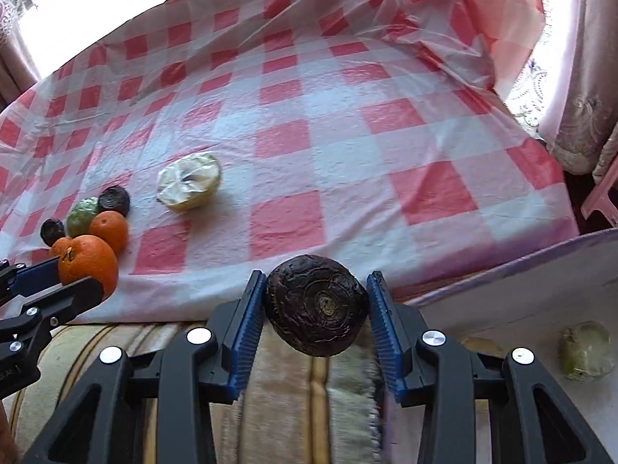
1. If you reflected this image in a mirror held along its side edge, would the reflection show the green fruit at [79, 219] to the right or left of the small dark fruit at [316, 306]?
right
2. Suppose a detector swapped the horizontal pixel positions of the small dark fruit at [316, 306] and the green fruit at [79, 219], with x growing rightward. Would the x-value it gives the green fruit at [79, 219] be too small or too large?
too large
